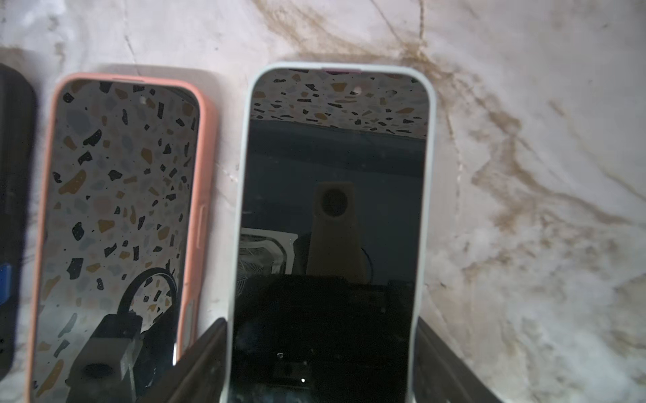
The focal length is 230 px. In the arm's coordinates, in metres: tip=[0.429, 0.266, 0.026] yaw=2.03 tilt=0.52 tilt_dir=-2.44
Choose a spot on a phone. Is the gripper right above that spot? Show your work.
Phone: pixel (337, 161)
Spot straight below the gripper: (316, 328)
Offset right in the picture ≈ 0.009 m
Offset up in the picture ≈ 0.067 m
Picture right, in the arm's axes = (cos(yaw), sin(yaw)) = (cos(2.03), sin(2.03)) = (-0.443, 0.896)
Picture up, in the arm's axes = (-sin(yaw), cos(yaw)) = (-0.896, -0.443)
Move = offset right · picture right + offset up · picture up = 0.009 · (-0.443, 0.896) + 0.067 · (-0.896, -0.443) = (-0.064, -0.022) m
Target = tip + move = (0.429, 0.266) + (-0.064, -0.022) = (0.365, 0.244) m
Length of the move = √((-0.064)² + (-0.022)²) = 0.068 m
Lined up (within 0.02 m)? 0.068 ≥ 0.02, so no
